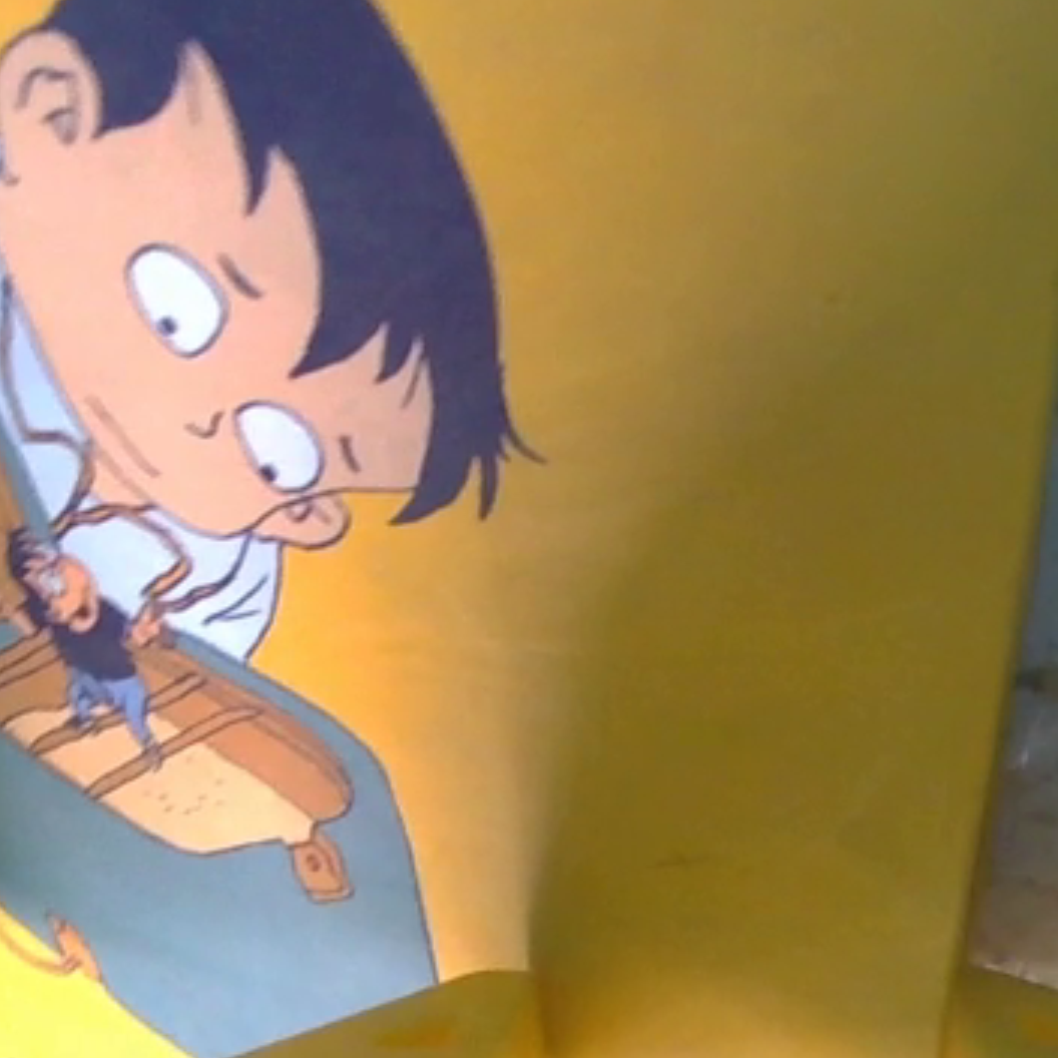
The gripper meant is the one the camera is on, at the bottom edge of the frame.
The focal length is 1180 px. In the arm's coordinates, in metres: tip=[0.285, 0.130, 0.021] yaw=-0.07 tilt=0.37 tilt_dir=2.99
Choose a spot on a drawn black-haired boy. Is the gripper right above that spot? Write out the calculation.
Drawn black-haired boy: at (256, 244)
Spot straight below the gripper: (731, 1013)
Error right in the picture ~ -0.033 m
Error up in the picture ~ 0.059 m
Picture right, in the arm's axes = (cos(yaw), sin(yaw)) = (cos(-0.07), sin(-0.07)) = (0.998, -0.070)
Picture up, in the arm's axes = (-sin(yaw), cos(yaw)) = (0.070, 0.998)
Move = error right * picture right + error up * picture up = -0.033 * (0.998, -0.070) + 0.059 * (0.070, 0.998) = (-0.029, 0.061) m
Target = tip + move = (0.285, 0.130) + (-0.029, 0.061) = (0.256, 0.191) m
Length of the move = sqrt((-0.029)**2 + 0.061**2) = 0.068 m
Lined up (within 0.02 m)? 0.068 >= 0.02, so no
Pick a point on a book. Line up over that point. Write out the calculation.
Book: at (761, 214)
Spot straight below the gripper: (731, 1013)
Error right in the picture ~ 0.002 m
Error up in the picture ~ 0.061 m
Picture right, in the arm's axes = (cos(yaw), sin(yaw)) = (cos(-0.07), sin(-0.07)) = (0.998, -0.070)
Picture up, in the arm's axes = (-sin(yaw), cos(yaw)) = (0.070, 0.998)
Move = error right * picture right + error up * picture up = 0.002 * (0.998, -0.070) + 0.061 * (0.070, 0.998) = (0.006, 0.061) m
Target = tip + move = (0.285, 0.130) + (0.006, 0.061) = (0.291, 0.191) m
Length of the move = sqrt(0.006**2 + 0.061**2) = 0.061 m
Already lined up (within 0.02 m)? 0.061 >= 0.02, so no
